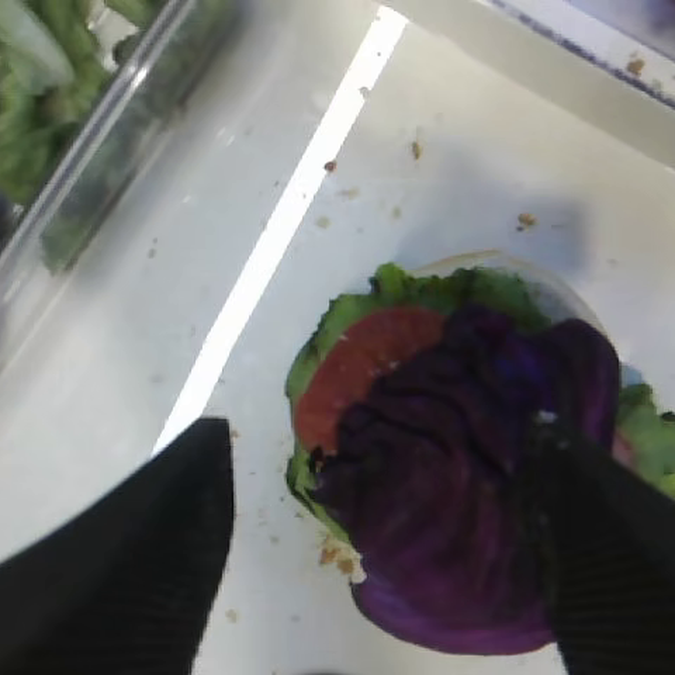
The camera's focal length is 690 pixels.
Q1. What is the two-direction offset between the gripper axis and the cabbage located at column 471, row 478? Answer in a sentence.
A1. Before approaching the cabbage located at column 471, row 478, the arm must first move 2.2 cm right and 2.5 cm down.

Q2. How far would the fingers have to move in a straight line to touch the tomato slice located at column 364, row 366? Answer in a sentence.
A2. The gap between the jaw tips and the tomato slice located at column 364, row 366 is about 7.1 cm.

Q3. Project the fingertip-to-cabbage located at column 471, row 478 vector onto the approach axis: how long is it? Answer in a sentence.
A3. The approach depth from the fingertips to the cabbage located at column 471, row 478 is about 3.1 cm.

